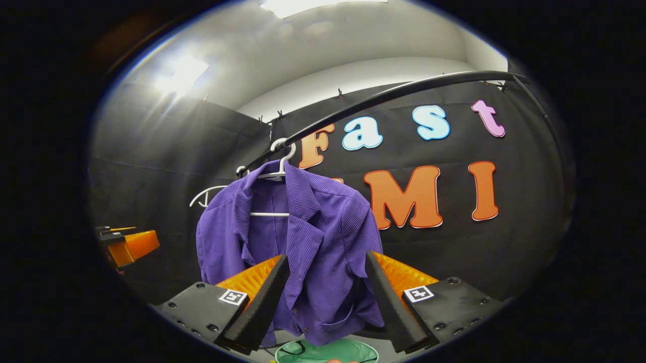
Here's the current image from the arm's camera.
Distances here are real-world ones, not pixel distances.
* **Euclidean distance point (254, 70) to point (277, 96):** 0.63 m.
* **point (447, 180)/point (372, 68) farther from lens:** Point (372, 68).
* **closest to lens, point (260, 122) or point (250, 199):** Point (250, 199).
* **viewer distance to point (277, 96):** 2.06 m.
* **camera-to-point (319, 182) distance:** 0.35 m.
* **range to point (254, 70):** 1.58 m.
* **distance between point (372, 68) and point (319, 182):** 2.00 m.
